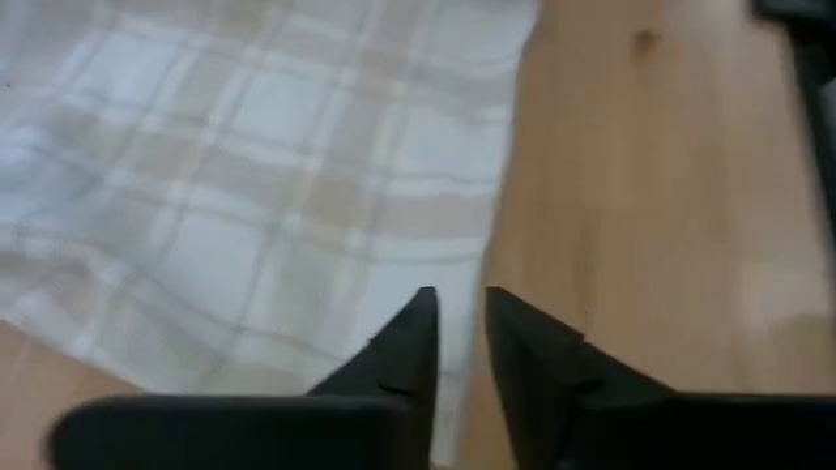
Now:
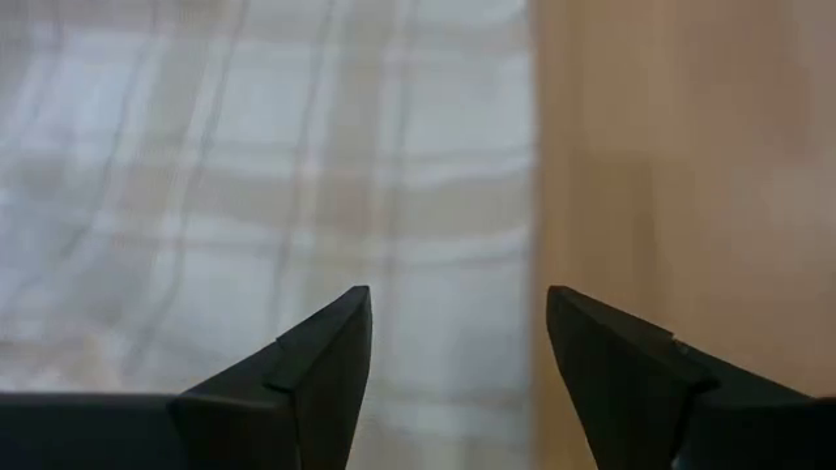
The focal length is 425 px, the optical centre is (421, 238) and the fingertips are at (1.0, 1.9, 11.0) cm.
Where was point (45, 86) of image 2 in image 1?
[91, 57]
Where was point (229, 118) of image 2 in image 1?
[248, 112]
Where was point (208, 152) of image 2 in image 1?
[224, 137]
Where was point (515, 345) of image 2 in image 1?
[458, 333]
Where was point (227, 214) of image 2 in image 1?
[231, 190]
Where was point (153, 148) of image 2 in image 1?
[176, 125]
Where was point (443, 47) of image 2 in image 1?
[442, 88]
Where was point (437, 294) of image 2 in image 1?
[401, 283]
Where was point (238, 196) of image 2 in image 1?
[243, 177]
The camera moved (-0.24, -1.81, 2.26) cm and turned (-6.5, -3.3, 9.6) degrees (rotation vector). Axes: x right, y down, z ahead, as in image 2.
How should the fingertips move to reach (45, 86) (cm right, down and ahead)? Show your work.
Same point in image 1: (91, 57)
Lens distortion: small
Without the rotation = (91, 57) rotated by (6.5, 3.3, -9.6) degrees = (85, 64)
Parallax in x = 85 − 45 = 40 px
Pixels from centre = 85 − 421 = -336 px
Depth = (focal length × move right − pixels from centre × move ahead) / parallax = (425 × (-0.24) − (-336) × 2.26) / 40 = (-102 − (-759.36)) / 40 = 657.36 / 40 = 16.4 cm
Right of the camera ≈ -14.7 cm
Down from the camera ≈ -6.0 cm
From the fingertips = (right, down, depth) − fingertips = (-14.7, -6.0, 16.4) − (1.0, 1.9, 11.0) = (-15.7, -7.9, 5.4) cm
Between the fingers? no
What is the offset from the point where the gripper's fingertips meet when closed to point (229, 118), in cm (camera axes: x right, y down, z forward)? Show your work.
Same point in image 1: (248, 112)
Lens distortion: small
Without the rotation = (248, 112) rotated by (6.5, 3.3, -9.6) degrees = (247, 91)
Parallax in y = 91 − 118 = -27 px
Pixels from centre = 91 − 238 = -147 px
Depth = (focal length × move down − pixels from centre × move ahead) / parallax = (425 × (-1.81) − (-147) × 2.26) / (-27) = (-769.25 − (-332.22)) / (-27) = -437.03 / (-27) = 16.2 cm
Right of the camera = (x − centre x) × depth / focal length = (229 − 421) × 16.2 / 425 = -7.3 cm
Down from the camera = (y − centre y) × depth / focal length = (118 − 238) × 16.2 / 425 = -4.6 cm
From the fingertips = (right, down, depth) − fingertips = (-7.3, -4.6, 16.2) − (1.0, 1.9, 11.0) = (-8.3, -6.5, 5.2) cm
Between the fingers? no
